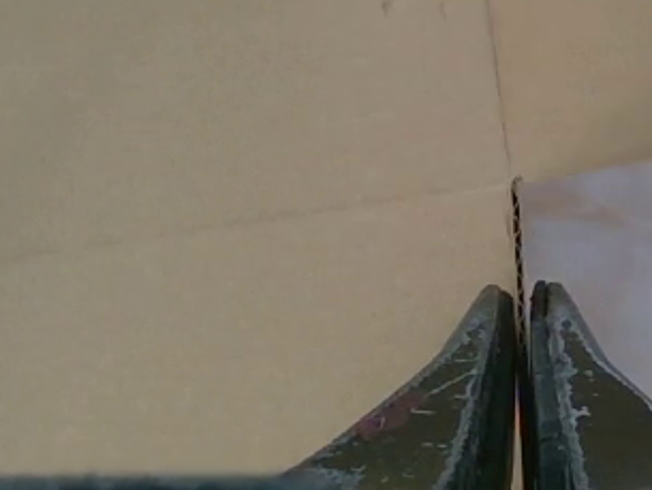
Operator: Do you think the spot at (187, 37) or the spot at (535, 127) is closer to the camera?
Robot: the spot at (535, 127)
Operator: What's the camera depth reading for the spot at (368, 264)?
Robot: about 19.9 cm
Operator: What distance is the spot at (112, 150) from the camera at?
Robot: about 22.3 cm
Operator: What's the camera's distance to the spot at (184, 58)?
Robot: about 21.4 cm
